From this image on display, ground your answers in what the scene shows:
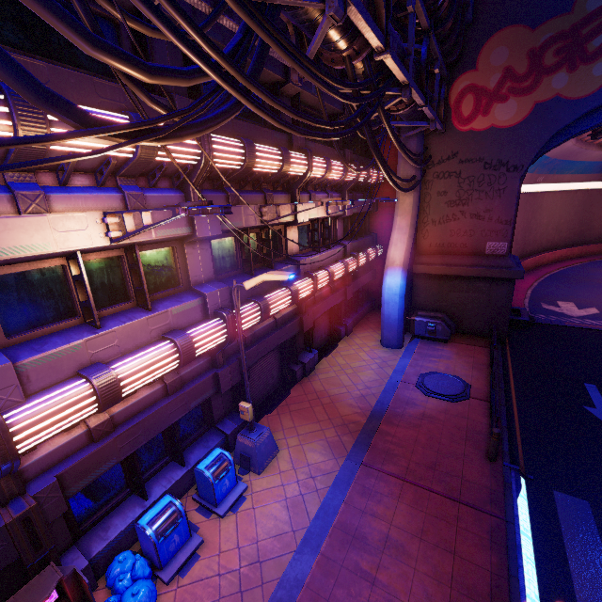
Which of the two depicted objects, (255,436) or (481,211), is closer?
(255,436)

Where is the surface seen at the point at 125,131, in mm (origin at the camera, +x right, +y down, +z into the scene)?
(-1768, -1711, 3033)

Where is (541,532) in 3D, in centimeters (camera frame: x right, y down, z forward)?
(577, 557, 723)

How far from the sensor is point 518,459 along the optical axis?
30.3 ft

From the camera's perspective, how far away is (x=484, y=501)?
784 cm

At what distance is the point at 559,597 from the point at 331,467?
210 inches

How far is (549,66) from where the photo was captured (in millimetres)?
12953

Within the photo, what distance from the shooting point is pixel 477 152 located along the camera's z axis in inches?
593

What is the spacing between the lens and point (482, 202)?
1556 centimetres

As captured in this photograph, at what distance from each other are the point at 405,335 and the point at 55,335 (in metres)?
16.2

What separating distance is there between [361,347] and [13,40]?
1567 cm

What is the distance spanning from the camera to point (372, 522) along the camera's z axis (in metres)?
7.49

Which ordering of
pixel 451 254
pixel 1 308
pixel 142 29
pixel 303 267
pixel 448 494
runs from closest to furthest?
pixel 142 29 < pixel 1 308 < pixel 448 494 < pixel 303 267 < pixel 451 254

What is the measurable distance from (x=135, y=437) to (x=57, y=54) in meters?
7.95

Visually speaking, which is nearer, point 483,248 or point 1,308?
point 1,308

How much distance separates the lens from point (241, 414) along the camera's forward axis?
8.96 m

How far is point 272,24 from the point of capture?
4207 millimetres

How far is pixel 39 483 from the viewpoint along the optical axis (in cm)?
553

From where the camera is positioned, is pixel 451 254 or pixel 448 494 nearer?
pixel 448 494

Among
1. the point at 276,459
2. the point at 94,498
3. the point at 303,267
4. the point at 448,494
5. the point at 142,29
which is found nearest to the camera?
the point at 142,29

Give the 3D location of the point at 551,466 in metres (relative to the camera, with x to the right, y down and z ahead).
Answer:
(7.46, 4.91, 8.96)

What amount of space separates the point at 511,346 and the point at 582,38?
1369 cm

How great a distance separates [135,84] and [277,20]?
111 inches
